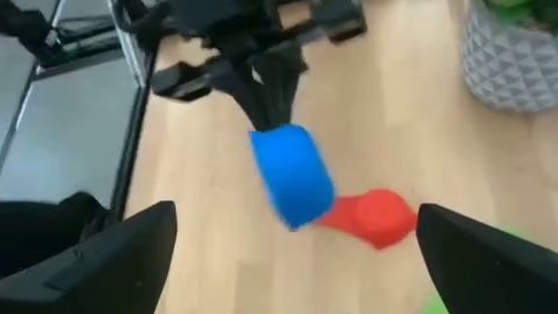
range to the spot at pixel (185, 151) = 21.6 in
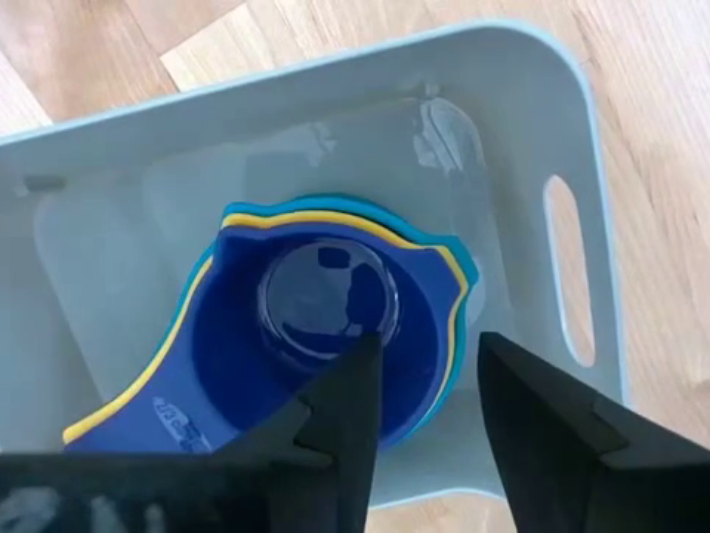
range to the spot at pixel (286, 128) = 7.1 in
